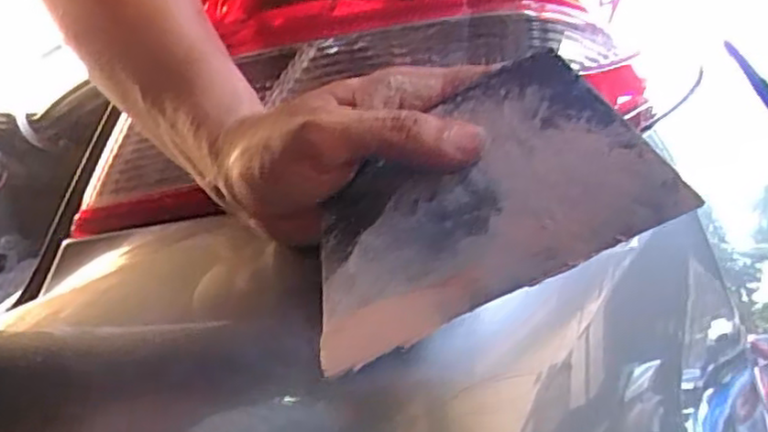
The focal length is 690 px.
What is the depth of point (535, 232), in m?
0.272
